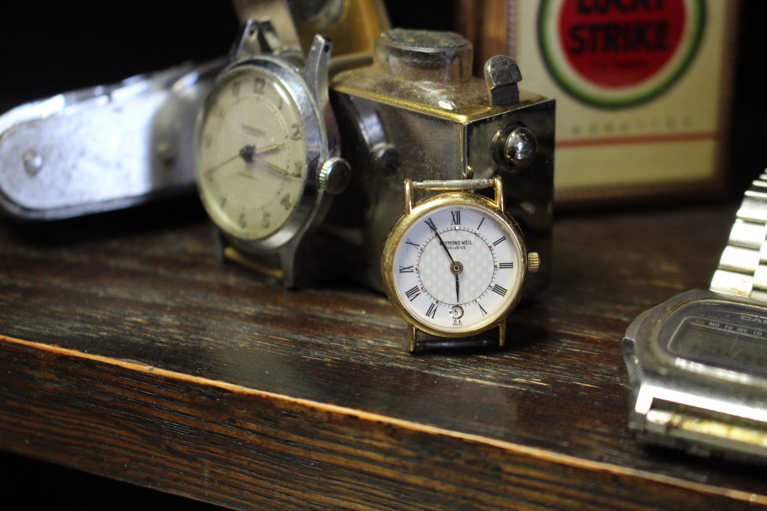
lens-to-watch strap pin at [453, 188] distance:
18 cm
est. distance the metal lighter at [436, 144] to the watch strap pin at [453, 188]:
1 cm
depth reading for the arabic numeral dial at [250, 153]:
21 cm
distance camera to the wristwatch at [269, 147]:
20 cm
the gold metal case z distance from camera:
18 cm
